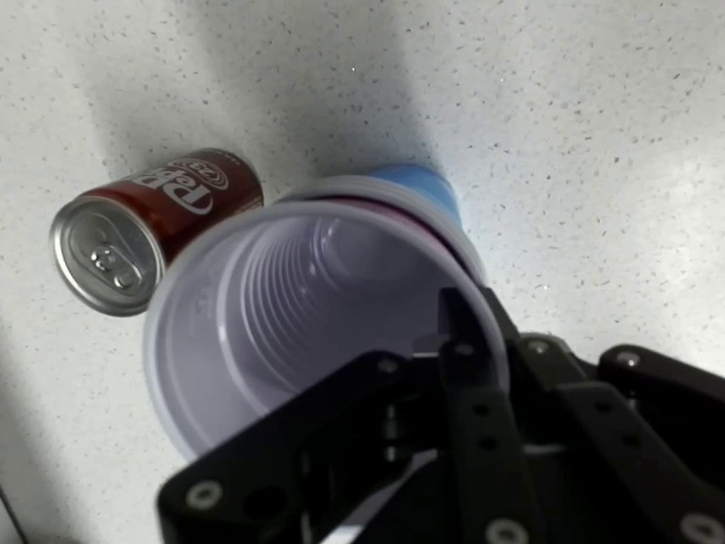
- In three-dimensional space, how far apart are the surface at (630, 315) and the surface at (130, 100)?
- about 12.1 in
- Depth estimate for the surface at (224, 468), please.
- about 3.6 in
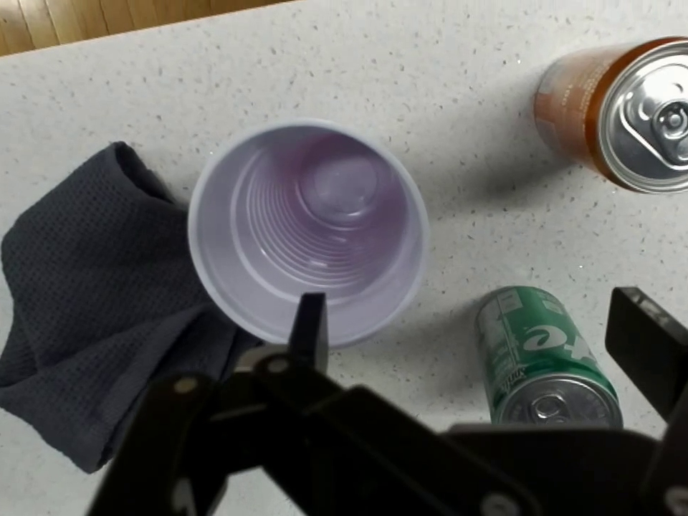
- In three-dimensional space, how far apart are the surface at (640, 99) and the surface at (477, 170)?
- about 4.9 in
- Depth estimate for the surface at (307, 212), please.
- about 12.0 in
